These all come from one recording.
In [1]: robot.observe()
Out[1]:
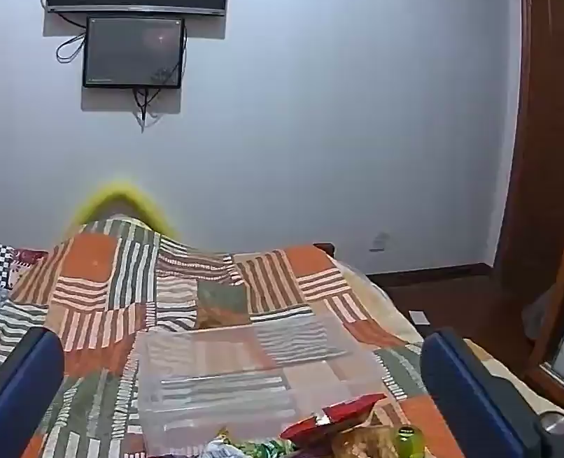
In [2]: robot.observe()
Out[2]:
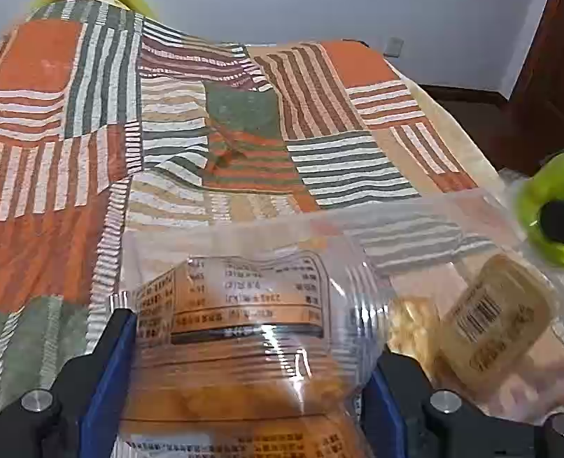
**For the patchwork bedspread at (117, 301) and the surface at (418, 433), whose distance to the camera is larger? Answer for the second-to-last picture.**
My answer is the patchwork bedspread at (117, 301).

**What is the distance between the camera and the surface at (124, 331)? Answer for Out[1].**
The surface at (124, 331) sits about 72 cm away.

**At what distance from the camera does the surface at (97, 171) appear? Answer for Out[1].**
Close to 166 cm.

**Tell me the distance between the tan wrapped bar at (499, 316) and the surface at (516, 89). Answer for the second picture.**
Around 232 cm.

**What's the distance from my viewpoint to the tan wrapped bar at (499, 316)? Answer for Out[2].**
Roughly 23 cm.

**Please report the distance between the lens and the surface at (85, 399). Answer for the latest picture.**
Close to 7 cm.

